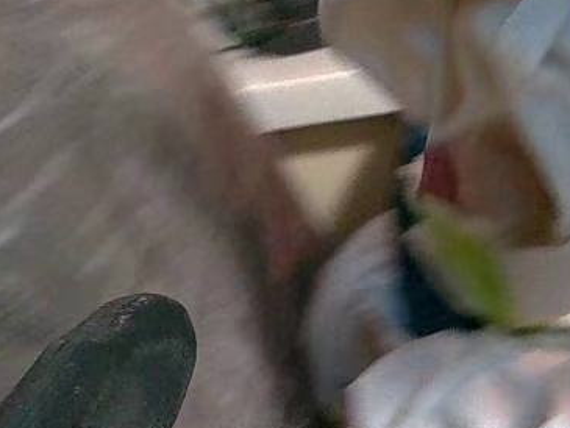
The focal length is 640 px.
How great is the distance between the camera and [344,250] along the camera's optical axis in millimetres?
362

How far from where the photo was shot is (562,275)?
0.215 meters

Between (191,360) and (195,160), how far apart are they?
0.253 meters

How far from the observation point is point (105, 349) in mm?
75

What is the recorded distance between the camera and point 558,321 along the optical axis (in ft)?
0.759

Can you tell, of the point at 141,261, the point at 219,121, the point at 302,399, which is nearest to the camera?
the point at 141,261

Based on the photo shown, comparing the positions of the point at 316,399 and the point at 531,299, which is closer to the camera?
the point at 531,299

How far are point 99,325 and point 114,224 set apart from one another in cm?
16.3

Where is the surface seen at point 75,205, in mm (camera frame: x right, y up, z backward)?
(-70, 2, -219)

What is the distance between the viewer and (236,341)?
292 millimetres

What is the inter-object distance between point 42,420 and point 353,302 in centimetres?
26.7

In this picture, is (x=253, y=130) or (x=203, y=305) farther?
(x=253, y=130)

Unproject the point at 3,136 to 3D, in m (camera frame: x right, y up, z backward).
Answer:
(-0.085, 0.023, -0.202)

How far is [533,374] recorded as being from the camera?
0.634 feet

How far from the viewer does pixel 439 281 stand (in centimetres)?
27.5

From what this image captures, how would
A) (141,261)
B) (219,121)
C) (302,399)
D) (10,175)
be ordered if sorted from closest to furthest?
(10,175), (141,261), (302,399), (219,121)

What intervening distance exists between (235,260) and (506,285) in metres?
0.150

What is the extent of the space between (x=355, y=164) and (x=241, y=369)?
253 mm

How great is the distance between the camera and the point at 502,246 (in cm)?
22.2

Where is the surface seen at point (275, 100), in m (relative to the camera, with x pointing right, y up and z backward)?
(-0.006, 0.083, -0.479)

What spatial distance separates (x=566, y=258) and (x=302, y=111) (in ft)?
0.977

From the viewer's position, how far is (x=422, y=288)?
0.295 metres

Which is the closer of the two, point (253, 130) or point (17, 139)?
point (17, 139)
